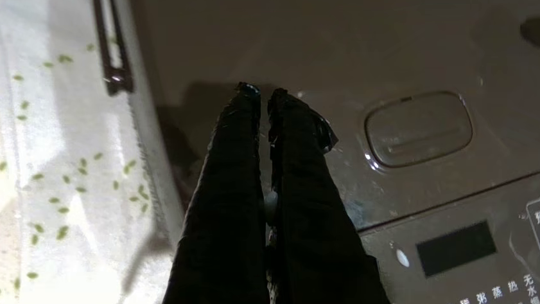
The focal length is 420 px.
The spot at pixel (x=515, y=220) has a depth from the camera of 25.1 centimetres.
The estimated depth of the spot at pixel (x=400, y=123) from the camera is 24.6 centimetres.
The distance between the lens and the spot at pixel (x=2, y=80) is 37.5 centimetres.
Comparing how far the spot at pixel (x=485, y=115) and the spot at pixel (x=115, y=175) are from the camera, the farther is the spot at pixel (x=115, y=175).
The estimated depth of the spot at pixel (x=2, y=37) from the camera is 38.5 centimetres.
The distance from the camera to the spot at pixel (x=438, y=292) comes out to 22.8 centimetres.
